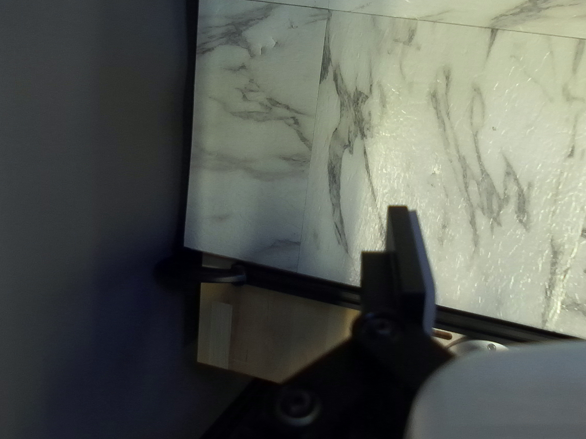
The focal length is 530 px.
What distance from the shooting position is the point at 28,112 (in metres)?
0.488

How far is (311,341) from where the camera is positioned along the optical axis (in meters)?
0.680

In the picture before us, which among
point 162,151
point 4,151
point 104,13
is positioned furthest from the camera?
point 162,151

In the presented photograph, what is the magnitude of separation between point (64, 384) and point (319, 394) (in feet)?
1.915

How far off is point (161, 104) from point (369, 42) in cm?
24.8

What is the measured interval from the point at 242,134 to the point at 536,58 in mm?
336

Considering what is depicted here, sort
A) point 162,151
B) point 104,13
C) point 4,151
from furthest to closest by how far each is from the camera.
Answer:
point 162,151
point 104,13
point 4,151

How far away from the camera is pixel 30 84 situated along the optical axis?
1.586 feet

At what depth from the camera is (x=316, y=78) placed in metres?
0.598

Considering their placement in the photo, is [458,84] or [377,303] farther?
[458,84]

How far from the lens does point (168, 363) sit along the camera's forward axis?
76.5 cm

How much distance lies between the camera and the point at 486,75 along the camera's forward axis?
20.99 inches

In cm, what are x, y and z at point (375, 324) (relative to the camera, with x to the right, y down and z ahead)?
(1.6, 2.0, 10.2)

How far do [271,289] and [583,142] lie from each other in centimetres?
39.1

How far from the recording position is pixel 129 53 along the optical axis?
57.4cm

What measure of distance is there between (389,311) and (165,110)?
0.580 metres

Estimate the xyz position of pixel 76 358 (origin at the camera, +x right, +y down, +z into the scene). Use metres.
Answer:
(-0.238, 0.155, 0.608)

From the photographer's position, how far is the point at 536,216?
0.544 meters

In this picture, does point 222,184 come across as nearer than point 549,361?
No

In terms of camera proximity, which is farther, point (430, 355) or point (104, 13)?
point (104, 13)

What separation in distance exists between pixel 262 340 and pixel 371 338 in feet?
2.057

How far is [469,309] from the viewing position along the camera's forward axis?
592 mm

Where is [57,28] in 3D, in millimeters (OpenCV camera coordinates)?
(-207, -169, 493)
